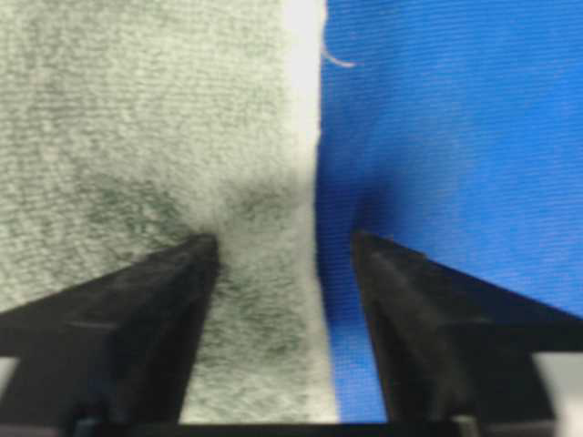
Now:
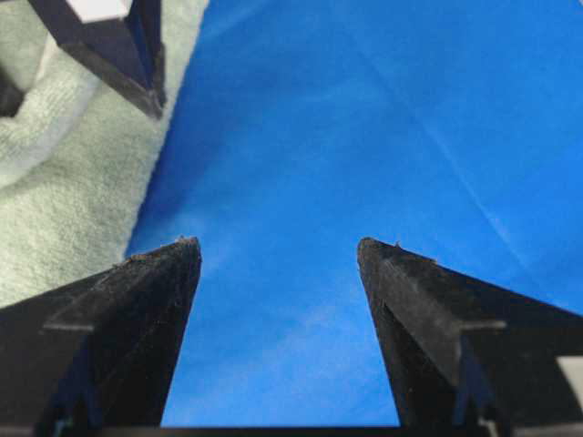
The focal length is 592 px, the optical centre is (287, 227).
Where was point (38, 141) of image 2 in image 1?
out of view
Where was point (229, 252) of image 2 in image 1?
out of view
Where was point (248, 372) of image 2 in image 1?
out of view
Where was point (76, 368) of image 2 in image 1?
on the gripper
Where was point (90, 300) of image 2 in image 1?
on the gripper
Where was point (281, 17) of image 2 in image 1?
out of view
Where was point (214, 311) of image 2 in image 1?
out of view
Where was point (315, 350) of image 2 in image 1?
out of view
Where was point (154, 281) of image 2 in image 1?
on the gripper
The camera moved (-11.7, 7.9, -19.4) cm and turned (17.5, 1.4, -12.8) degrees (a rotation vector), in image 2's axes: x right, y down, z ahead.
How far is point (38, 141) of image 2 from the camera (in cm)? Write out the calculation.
Same point in image 1: out of view, so can't triangulate
Depth: about 28.4 cm
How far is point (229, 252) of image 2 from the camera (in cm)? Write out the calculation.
Same point in image 1: out of view, so can't triangulate
Depth: about 33.3 cm
